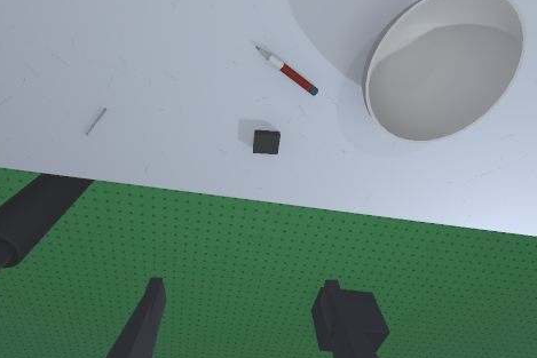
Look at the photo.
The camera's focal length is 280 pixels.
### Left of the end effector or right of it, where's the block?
For alignment with the block, the direction of travel is right.

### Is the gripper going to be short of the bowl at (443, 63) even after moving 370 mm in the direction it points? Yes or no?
No

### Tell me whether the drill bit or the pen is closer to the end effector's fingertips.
Between the drill bit and the pen, the end effector is closest to the pen.

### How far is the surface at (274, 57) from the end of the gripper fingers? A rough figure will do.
The distance from the fingertips to the surface at (274, 57) is 280 mm.

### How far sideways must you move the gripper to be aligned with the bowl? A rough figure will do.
I need to move sideways to line up with the bowl, and the move is 229 mm to the right.

